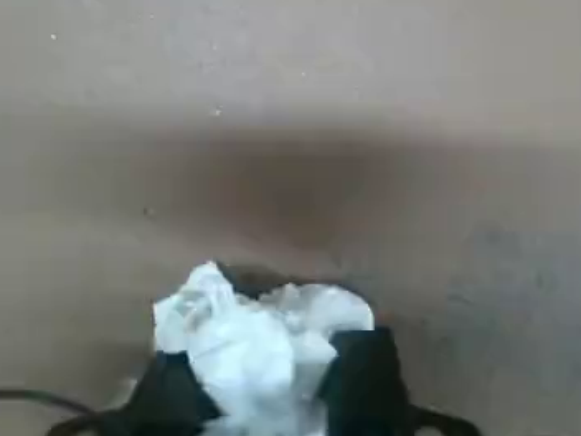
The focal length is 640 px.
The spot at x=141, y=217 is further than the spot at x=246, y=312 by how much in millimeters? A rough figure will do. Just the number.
39
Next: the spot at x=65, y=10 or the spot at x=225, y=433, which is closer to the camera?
spot at x=225, y=433
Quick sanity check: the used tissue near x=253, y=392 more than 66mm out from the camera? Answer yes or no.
Yes
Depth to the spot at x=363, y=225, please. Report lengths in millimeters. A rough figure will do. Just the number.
180
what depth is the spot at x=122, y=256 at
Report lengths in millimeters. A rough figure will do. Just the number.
183
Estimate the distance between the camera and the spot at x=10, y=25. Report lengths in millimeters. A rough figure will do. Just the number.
172
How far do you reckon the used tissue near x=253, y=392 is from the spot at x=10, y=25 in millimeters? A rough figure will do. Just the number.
118
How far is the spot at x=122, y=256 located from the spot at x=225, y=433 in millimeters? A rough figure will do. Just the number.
69
